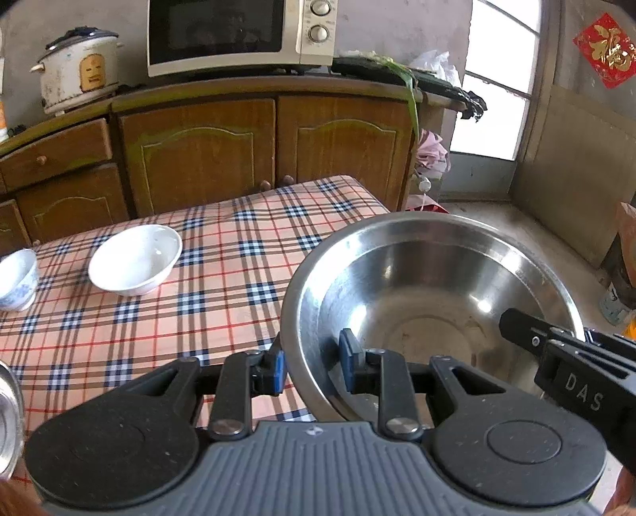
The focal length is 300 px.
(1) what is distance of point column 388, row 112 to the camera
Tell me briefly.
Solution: In camera coordinates, point column 388, row 112 has a depth of 0.666 m.
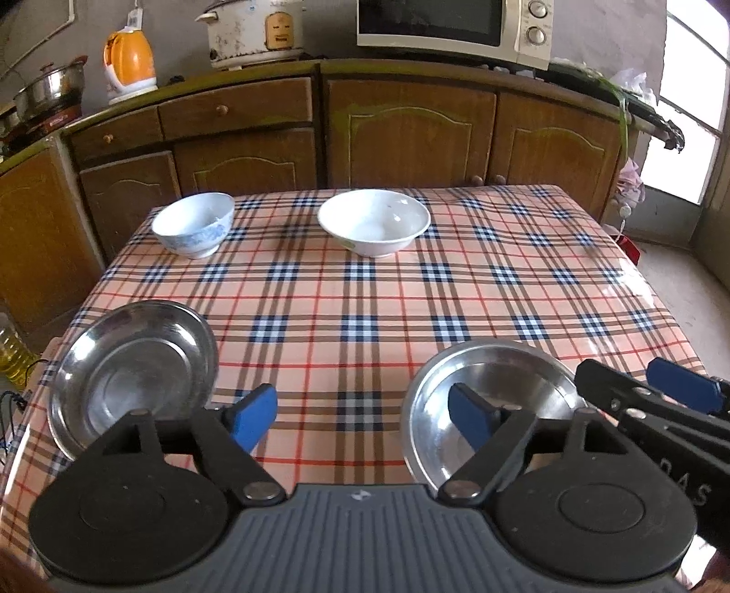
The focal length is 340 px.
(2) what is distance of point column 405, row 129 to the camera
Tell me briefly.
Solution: In camera coordinates, point column 405, row 129 has a depth of 0.661 m.
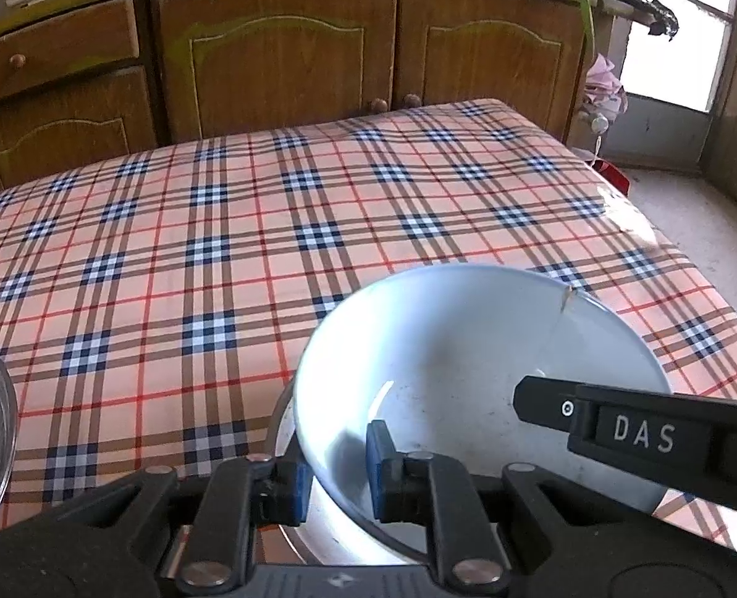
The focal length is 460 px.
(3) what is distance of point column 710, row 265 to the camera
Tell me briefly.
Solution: In camera coordinates, point column 710, row 265 has a depth of 1.260 m.
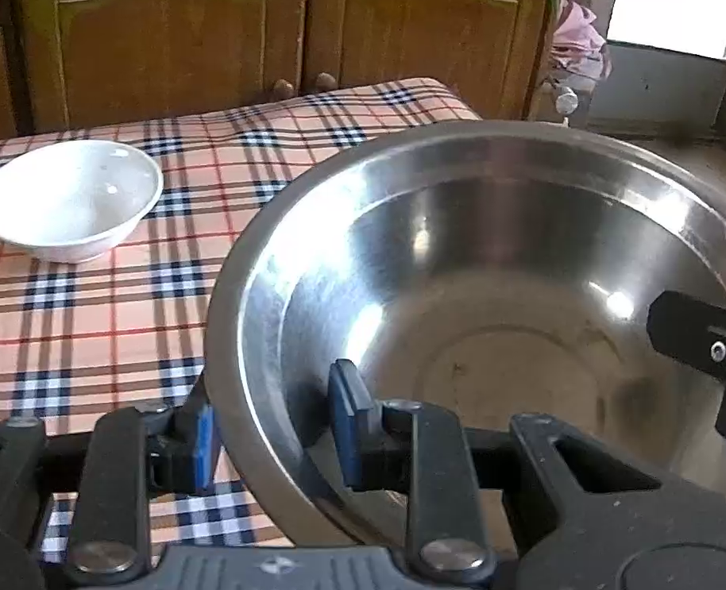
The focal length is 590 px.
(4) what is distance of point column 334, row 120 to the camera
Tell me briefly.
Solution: In camera coordinates, point column 334, row 120 has a depth of 0.665 m.
